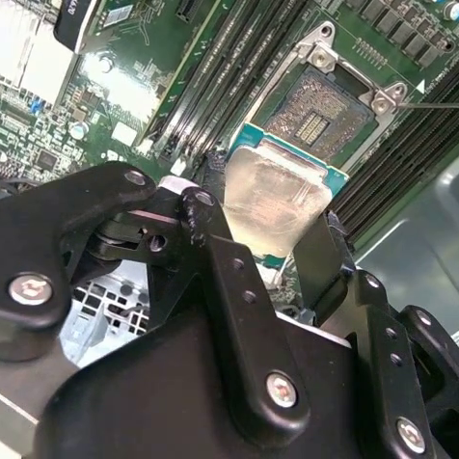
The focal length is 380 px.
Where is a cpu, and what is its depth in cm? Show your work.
Position in the image: (278, 195)
Endpoints: (228, 160), (311, 224)
Apparent size = sqrt((311 - 228)^2 + (224 - 160)^2) = 105 px
True size: about 4.2 cm
Depth = focal length * true size / apparent size = 380 * 4.2 / 105 = 15.2 cm
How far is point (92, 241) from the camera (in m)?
0.098
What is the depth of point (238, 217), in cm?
15.1
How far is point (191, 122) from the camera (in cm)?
23.2
